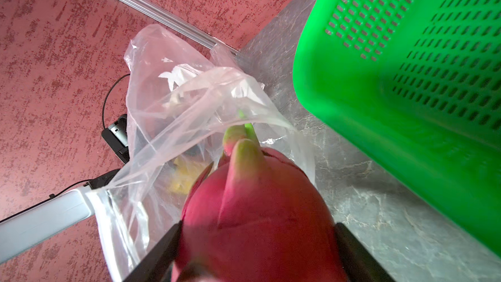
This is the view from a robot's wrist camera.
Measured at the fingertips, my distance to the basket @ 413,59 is 8 in.
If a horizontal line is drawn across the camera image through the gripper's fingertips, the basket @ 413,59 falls above it.
